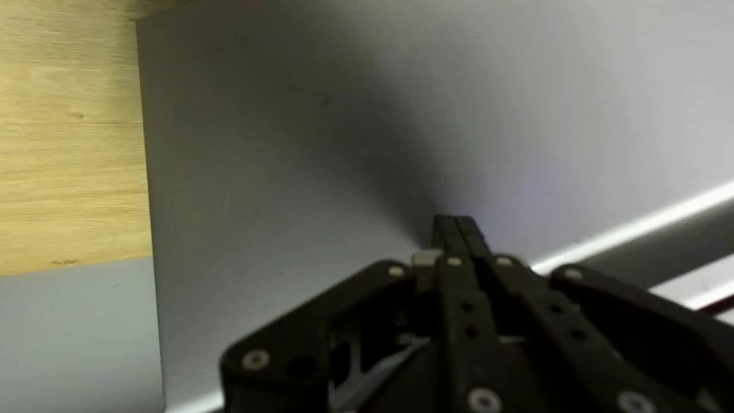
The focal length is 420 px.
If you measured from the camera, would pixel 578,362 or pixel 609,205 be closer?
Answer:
pixel 578,362
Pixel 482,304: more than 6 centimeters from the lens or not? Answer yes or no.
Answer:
yes
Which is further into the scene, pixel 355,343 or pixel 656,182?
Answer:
pixel 656,182
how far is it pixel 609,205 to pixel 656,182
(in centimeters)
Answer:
2.2 centimeters
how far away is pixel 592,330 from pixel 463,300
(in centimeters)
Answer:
2.8 centimeters
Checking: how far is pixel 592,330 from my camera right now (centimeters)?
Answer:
9.0 centimeters
